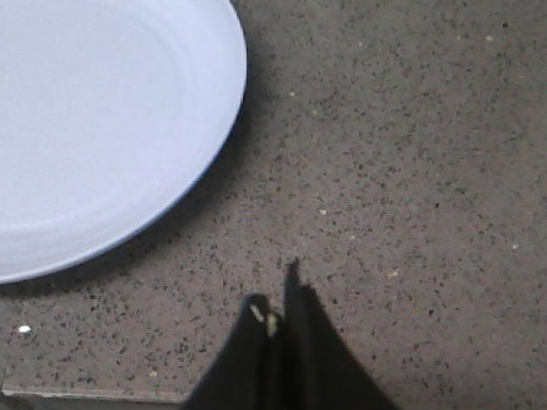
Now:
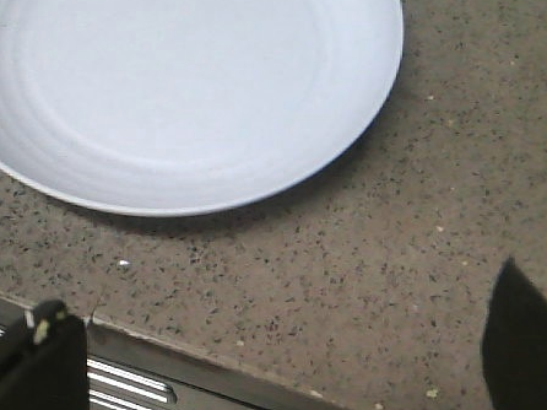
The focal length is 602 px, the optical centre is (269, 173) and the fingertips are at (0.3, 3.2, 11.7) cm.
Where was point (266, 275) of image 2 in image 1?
[168, 301]
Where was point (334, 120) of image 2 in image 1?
[202, 138]
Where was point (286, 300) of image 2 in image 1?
[191, 319]
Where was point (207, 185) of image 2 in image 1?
[91, 232]
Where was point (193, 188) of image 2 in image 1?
[77, 238]
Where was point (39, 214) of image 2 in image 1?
out of view
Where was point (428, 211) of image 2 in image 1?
[310, 199]
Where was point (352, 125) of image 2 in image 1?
[216, 137]
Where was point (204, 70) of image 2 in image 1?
[70, 124]
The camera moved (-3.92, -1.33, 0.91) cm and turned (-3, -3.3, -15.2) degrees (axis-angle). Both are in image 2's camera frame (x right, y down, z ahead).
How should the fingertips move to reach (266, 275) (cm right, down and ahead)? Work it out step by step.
In image 1: (168, 301)
Lens distortion: small
With the camera's turn undone = (168, 301) rotated by (3, 3.3, 15.2) degrees = (178, 242)
Disparity in x = 178 - 266 = -88 px
Pixels from centre = 178 - 269 = -91 px
Depth = (focal length * move right - pixels from centre * move ahead) / disparity = (602 * (-3.92) - (-91) * 0.91) / (-88) = (-2359.84 - (-82.81)) / (-88) = -2277.03 / (-88) = 25.9 cm
Right of the camera = (x - centre x) * depth / focal length = (266 - 269) * 25.9 / 602 = -0.1 cm
Down from the camera = (y - centre y) * depth / focal length = (275 - 173) * 25.9 / 602 = 4.4 cm
Offset = (right, down, depth) - fingertips = (-0.1, 4.4, 25.9) - (0.3, 3.2, 11.7) = (-0.4, 1.2, 14.2) cm
Would the fingertips close on that exact spot? no
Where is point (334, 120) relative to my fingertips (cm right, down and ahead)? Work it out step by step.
In image 1: (202, 138)
Lens distortion: small
With the camera's turn undone = (202, 138) rotated by (3, 3.3, 15.2) degrees = (252, 95)
Disparity in x = 252 - 334 = -82 px
Pixels from centre = 252 - 269 = -17 px
Depth = (focal length * move right - pixels from centre * move ahead) / disparity = (602 * (-3.92) - (-17) * 0.91) / (-82) = (-2359.84 - (-15.47)) / (-82) = -2344.37 / (-82) = 28.6 cm
Right of the camera = (x - centre x) * depth / focal length = (334 - 269) * 28.6 / 602 = 3.1 cm
Down from the camera = (y - centre y) * depth / focal length = (120 - 173) * 28.6 / 602 = -2.5 cm
Offset = (right, down, depth) - fingertips = (3.1, -2.5, 28.6) - (0.3, 3.2, 11.7) = (2.8, -5.7, 16.9) cm
Would the fingertips close on that exact spot? no
